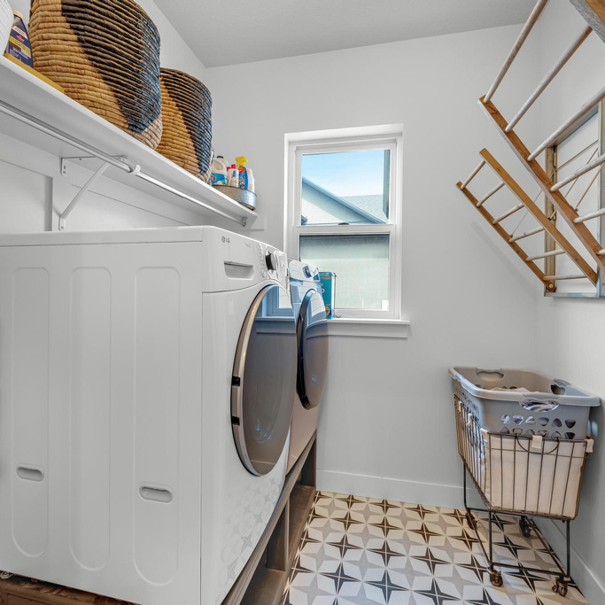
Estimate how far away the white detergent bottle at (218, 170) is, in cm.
194.5
